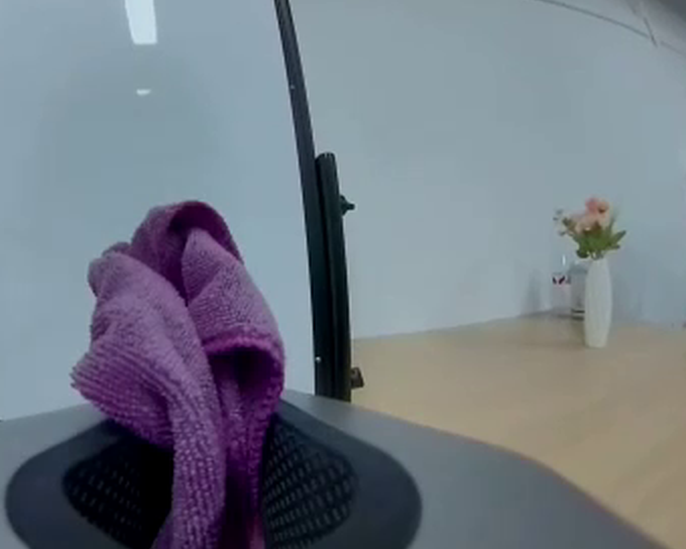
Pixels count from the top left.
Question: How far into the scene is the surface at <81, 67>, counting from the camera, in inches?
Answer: 8.9

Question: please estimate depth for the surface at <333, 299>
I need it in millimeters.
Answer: 338

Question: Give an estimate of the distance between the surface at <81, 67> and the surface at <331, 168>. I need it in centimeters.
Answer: 33.9

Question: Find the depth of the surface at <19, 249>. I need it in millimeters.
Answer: 214

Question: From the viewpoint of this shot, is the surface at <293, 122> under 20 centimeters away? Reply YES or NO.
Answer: NO

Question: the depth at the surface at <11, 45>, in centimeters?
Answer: 17.5

